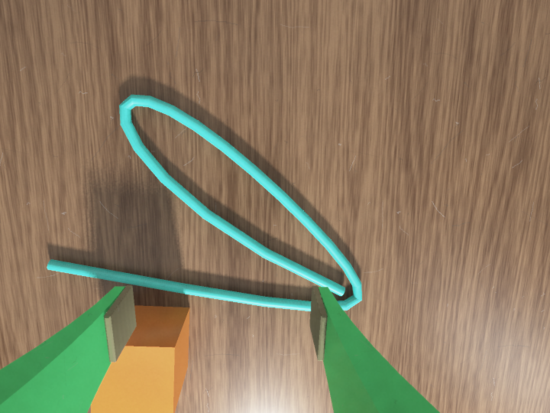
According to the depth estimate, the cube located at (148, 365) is 18.7 centimetres from the camera.
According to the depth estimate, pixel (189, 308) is 23.1 centimetres from the camera.
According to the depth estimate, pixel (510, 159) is 22.6 centimetres from the camera.
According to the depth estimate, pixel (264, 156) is 21.5 centimetres from the camera.
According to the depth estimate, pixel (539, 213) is 23.5 centimetres from the camera.
